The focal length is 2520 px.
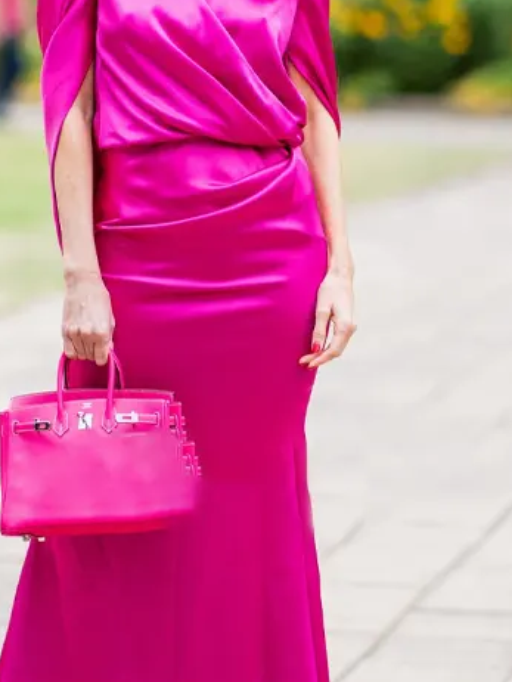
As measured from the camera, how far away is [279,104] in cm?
391

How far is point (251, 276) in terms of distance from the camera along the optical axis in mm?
3866

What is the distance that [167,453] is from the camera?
377cm

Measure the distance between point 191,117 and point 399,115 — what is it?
21.9m

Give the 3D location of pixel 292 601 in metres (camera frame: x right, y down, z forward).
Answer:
(0.06, 0.41, 3.95)

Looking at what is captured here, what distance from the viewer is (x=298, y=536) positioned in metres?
3.96

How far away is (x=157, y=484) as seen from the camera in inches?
148

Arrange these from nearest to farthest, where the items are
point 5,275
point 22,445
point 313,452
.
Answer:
1. point 22,445
2. point 313,452
3. point 5,275

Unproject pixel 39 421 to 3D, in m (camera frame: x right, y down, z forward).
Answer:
(-0.33, 0.12, 3.77)

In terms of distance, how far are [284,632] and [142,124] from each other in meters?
0.82

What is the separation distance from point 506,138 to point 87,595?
61.7ft

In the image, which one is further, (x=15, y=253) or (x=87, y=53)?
(x=15, y=253)

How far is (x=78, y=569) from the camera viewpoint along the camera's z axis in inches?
154

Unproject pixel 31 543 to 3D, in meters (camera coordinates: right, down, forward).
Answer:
(-0.35, 0.32, 3.93)

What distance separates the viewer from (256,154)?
12.8ft

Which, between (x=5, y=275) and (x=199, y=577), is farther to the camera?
(x=5, y=275)

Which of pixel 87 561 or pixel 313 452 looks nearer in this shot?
pixel 87 561

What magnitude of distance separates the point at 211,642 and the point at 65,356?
0.50 meters

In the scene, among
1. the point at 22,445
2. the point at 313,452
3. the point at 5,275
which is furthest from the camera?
the point at 5,275

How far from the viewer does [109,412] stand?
12.3 feet

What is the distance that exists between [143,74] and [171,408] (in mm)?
511

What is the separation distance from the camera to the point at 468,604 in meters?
5.98

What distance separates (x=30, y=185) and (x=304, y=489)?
1328 cm
